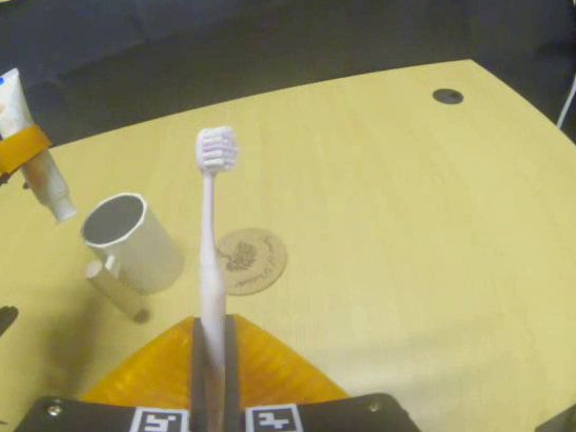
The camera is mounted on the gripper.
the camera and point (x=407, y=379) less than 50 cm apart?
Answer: yes
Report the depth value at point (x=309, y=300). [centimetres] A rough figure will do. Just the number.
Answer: 31
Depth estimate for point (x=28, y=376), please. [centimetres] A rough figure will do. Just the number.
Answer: 26
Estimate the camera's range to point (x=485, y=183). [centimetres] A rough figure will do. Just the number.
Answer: 37
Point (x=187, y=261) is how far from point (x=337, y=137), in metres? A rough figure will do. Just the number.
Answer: 0.30
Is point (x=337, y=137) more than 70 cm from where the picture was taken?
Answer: no
